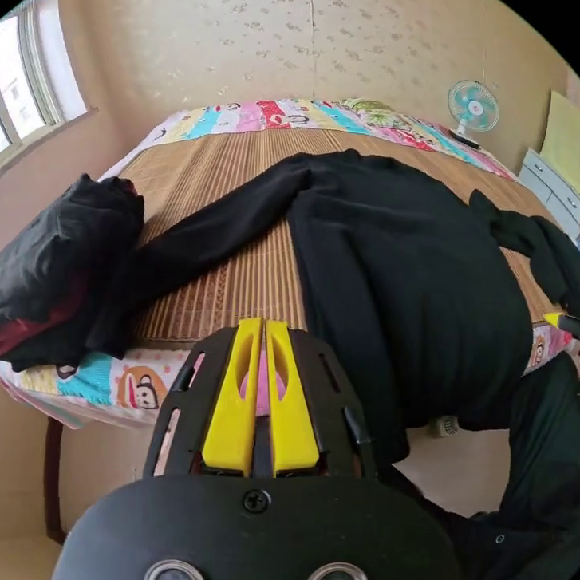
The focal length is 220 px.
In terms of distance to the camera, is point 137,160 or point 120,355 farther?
point 137,160

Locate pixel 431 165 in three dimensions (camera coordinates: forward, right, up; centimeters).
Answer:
(72.5, 54.9, 49.6)

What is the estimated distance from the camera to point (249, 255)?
36.8cm

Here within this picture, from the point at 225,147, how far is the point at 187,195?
0.339 metres

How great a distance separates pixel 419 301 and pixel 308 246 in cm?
17.7

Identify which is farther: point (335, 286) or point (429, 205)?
point (429, 205)

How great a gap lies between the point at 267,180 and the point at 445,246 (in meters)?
0.394

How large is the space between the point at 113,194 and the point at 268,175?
337mm

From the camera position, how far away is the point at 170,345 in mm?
264

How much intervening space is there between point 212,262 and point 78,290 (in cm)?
20.2

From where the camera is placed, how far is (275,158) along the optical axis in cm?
62.9

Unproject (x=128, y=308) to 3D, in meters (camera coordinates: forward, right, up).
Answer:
(0.267, -0.227, -0.019)

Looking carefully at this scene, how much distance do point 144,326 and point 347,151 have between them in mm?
713

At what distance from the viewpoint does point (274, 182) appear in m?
0.458

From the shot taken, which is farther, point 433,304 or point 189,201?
point 189,201

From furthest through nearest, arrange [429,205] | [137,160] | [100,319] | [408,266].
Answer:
[137,160] > [429,205] > [408,266] > [100,319]

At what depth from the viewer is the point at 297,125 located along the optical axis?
35.07 inches

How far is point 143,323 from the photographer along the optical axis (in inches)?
11.04

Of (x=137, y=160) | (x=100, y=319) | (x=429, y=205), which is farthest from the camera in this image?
(x=137, y=160)

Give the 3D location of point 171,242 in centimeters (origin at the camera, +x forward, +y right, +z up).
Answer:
(33.4, -18.8, 8.2)

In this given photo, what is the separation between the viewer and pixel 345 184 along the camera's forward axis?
48.9cm

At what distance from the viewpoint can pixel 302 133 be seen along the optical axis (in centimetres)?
80.6

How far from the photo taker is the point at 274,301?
0.306m
